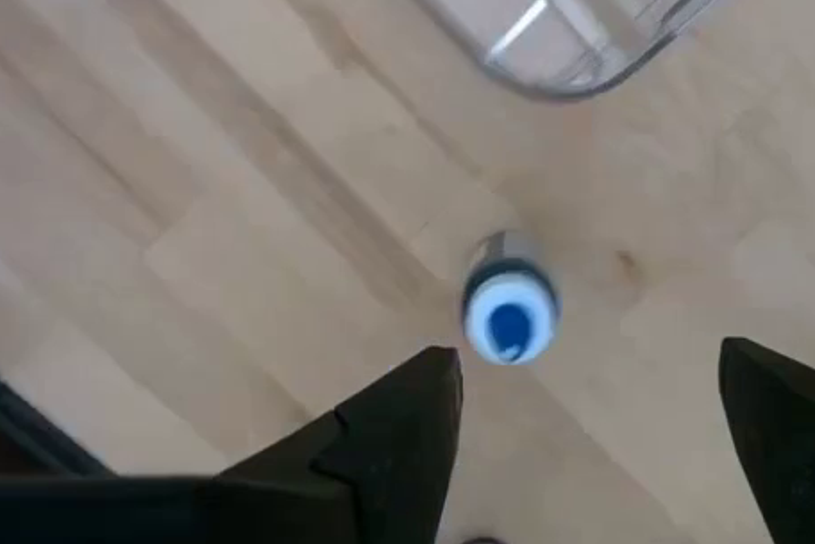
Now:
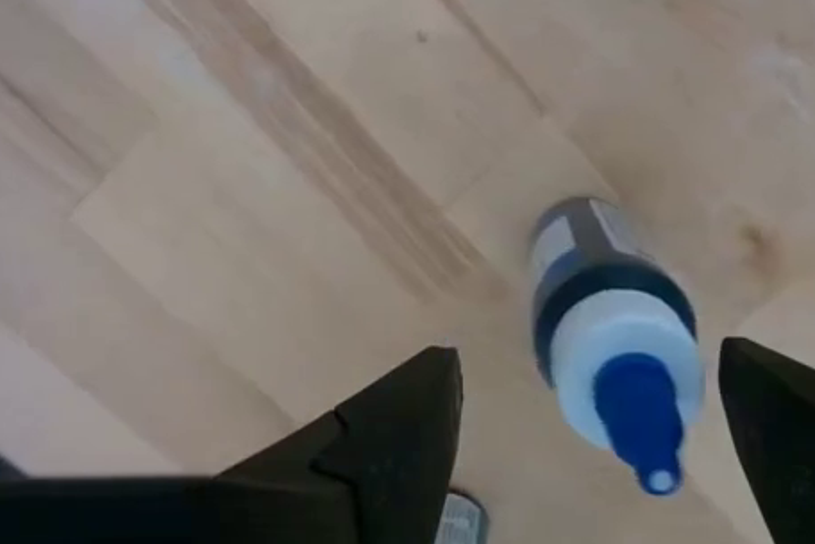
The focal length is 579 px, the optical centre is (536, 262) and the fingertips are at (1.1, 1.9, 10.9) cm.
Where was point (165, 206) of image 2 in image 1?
[211, 247]
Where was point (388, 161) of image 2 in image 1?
[368, 211]
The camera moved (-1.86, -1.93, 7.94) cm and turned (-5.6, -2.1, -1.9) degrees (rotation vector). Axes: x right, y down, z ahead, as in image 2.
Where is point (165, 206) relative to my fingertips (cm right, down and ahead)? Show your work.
Same point in image 1: (211, 247)
Lens distortion: small
With the camera's turn undone = (211, 247) rotated by (5.6, 2.1, 1.9) degrees = (237, 181)
Shift in x = 237 - 165 = 72 px
Pixels from centre = 237 - 536 = -299 px
Depth = (focal length × move right - pixels from centre × move ahead) / shift = (579 × (-1.86) - (-299) × 7.94) / 72 = (-1076.94 - (-2374.06)) / 72 = 1297.12 / 72 = 18.0 cm
Right of the camera = (x - centre x) × depth / focal length = (165 - 536) × 18.0 / 579 = -11.5 cm
Down from the camera = (y - centre y) × depth / focal length = (206 - 262) × 18.0 / 579 = -1.7 cm
From the fingertips = (right, down, depth) - fingertips = (-11.5, -1.7, 18.0) - (1.1, 1.9, 10.9) = (-12.6, -3.6, 7.1) cm
Would the fingertips close on that exact spot? no
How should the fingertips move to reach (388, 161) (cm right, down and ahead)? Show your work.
Same point in image 1: (368, 211)
Lens distortion: small, but the parallax is too slight for a reliable depth
Estimated depth ≈ 17.8 cm
Right of the camera = (x - centre x) × depth / focal length = (388 - 536) × 17.8 / 579 = -4.5 cm
Down from the camera = (y - centre y) × depth / focal length = (161 - 262) × 17.8 / 579 = -3.1 cm
From the fingertips = (right, down, depth) - fingertips = (-4.5, -3.1, 17.8) - (1.1, 1.9, 10.9) = (-5.6, -5.0, 6.9) cm
Would the fingertips close on that exact spot? no
